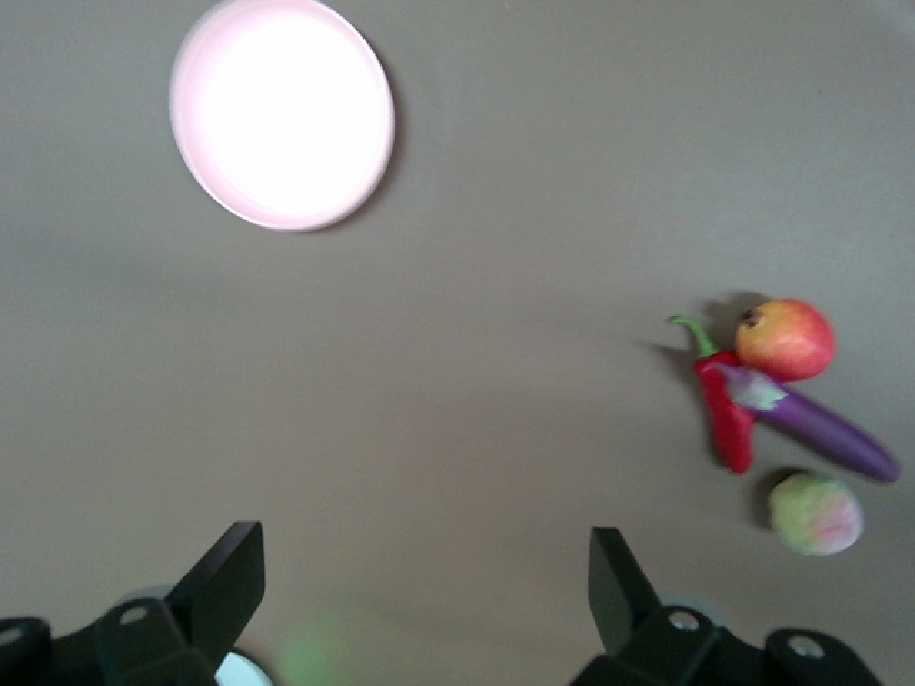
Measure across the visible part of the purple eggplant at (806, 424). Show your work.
Real span ≈ 3.6 cm
Edge pixels: (799, 438), (818, 404)
Apparent span = sqrt((818 - 799)^2 + (438 - 404)^2) = 39 px
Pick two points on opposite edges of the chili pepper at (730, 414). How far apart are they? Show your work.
Real span ≈ 15.4 cm
Edge pixels: (698, 323), (749, 466)
Apparent span = sqrt((749 - 698)^2 + (466 - 323)^2) = 152 px
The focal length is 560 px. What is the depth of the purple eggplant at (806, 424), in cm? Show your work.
Distance = focal length * real span / apparent span = 560 * 3.6 / 39 = 51.7 cm
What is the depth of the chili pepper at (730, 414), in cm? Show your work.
Distance = focal length * real span / apparent span = 560 * 15.4 / 152 = 56.7 cm
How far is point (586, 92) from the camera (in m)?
0.499
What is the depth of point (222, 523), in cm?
62.1
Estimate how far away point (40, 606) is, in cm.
65.8
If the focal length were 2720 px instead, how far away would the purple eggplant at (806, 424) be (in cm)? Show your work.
Distance = focal length * real span / apparent span = 2720 * 3.6 / 39 = 251.1 cm
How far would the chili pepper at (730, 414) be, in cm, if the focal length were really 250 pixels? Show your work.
Distance = focal length * real span / apparent span = 250 * 15.4 / 152 = 25.3 cm
